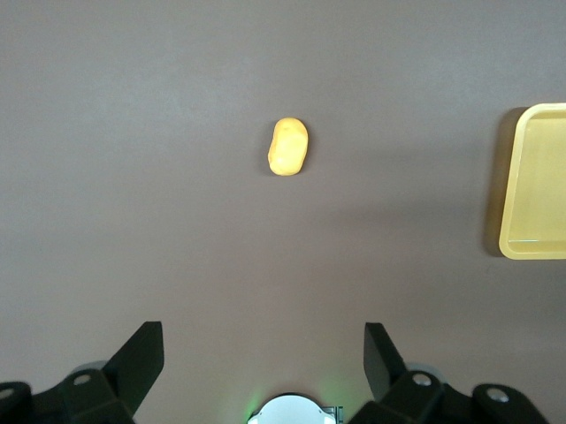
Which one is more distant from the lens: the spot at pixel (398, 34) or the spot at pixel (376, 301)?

the spot at pixel (376, 301)

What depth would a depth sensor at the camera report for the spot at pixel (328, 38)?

53.4 centimeters

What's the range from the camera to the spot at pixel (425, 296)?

63.5 centimeters

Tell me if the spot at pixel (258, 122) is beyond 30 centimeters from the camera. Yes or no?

yes

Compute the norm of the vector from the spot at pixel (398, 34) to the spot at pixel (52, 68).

56.2 centimeters

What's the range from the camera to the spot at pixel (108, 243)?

63.6 centimeters

